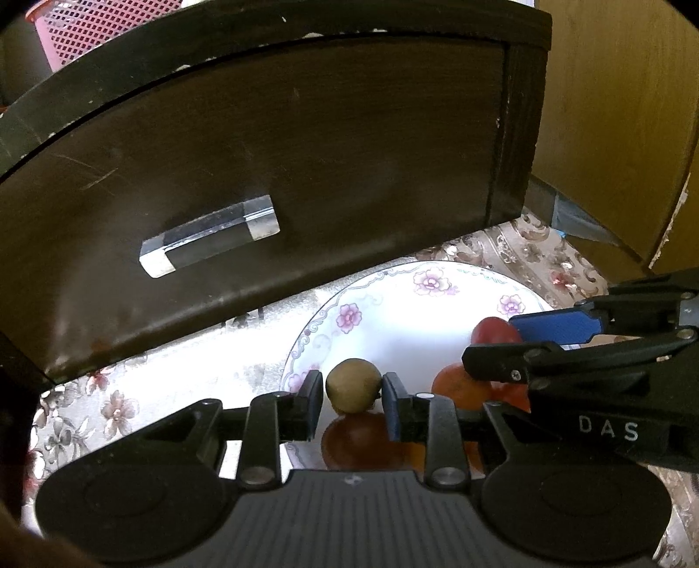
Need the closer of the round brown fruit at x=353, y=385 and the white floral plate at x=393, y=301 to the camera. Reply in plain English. Pretty sure it's the round brown fruit.
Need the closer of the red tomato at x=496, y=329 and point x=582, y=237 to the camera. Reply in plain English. Pretty sure it's the red tomato at x=496, y=329.
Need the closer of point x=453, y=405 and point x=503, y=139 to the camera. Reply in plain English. Pretty sure it's point x=453, y=405.
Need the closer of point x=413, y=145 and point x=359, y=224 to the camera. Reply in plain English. Pretty sure it's point x=413, y=145.
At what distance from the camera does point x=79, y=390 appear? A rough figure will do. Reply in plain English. 21 cm.
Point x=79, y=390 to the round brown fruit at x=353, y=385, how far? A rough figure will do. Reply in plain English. That's roughly 25 cm.
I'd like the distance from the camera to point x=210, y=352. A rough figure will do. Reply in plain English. Its depth is about 23 cm.
